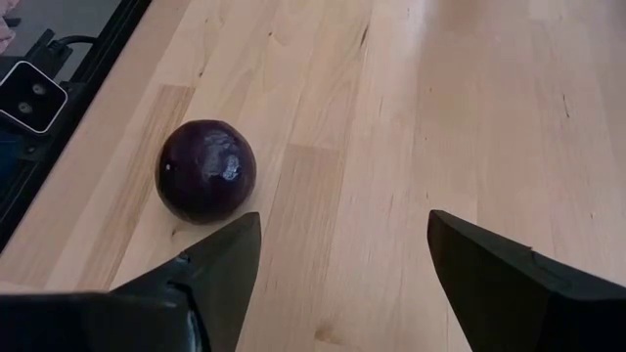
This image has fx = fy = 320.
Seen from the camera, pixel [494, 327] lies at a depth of 7.3 centimetres.
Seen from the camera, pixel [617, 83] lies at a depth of 25.0 centimetres.
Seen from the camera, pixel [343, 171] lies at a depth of 23.5 centimetres.
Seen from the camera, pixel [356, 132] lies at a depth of 24.8 centimetres.
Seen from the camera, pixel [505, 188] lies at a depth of 22.0 centimetres.
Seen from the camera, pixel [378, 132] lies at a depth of 24.6 centimetres.
